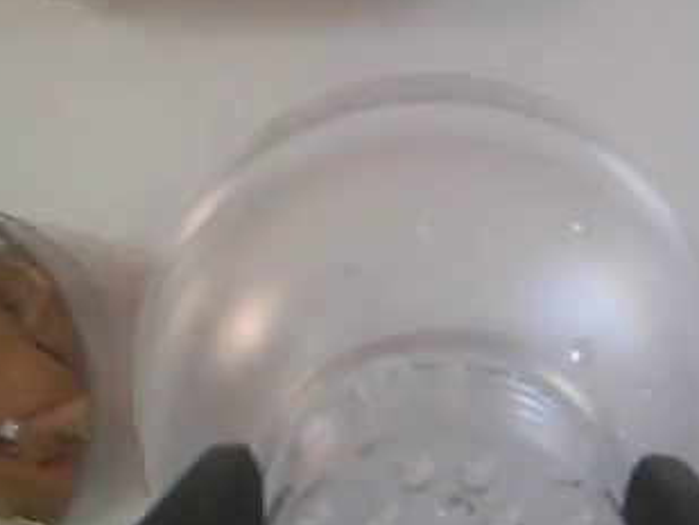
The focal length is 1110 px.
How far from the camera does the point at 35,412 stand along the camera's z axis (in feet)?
1.089

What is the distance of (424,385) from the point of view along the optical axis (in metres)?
0.110

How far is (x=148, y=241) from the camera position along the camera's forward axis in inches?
15.09

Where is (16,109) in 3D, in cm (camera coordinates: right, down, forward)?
(-11.3, -5.2, 39.3)

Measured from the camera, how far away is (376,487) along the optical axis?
105 millimetres

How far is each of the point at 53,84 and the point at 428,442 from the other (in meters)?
0.315

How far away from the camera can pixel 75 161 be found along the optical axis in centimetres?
38.9

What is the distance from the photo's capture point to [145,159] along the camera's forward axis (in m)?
0.385

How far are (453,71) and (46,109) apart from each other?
140 mm

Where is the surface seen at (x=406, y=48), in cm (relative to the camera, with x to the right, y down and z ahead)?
(1.9, -7.1, 37.2)

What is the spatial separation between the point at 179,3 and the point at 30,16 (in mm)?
52

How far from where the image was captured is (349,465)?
106 mm

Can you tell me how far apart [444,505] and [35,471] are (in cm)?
24.9

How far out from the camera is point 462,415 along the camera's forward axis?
0.106 metres

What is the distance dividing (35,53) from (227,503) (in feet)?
1.043

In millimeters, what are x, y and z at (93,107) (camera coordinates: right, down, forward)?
(-87, -53, 388)

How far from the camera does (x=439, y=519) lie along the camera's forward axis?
105mm

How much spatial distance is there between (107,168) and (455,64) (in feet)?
0.404
